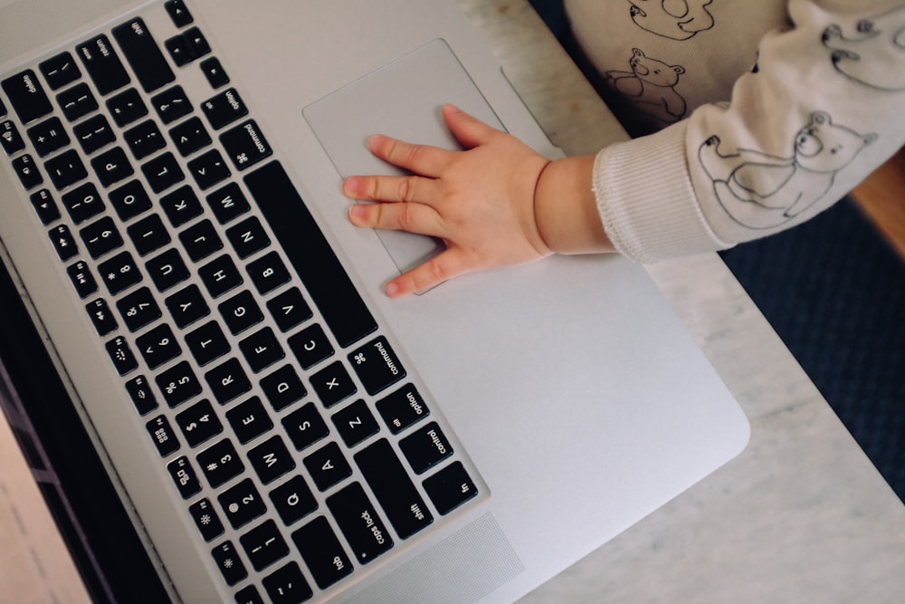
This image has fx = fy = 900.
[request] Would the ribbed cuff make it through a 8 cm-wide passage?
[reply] yes
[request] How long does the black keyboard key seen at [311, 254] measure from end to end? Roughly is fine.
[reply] The longest measurement of the black keyboard key seen at [311, 254] is around 9 cm.
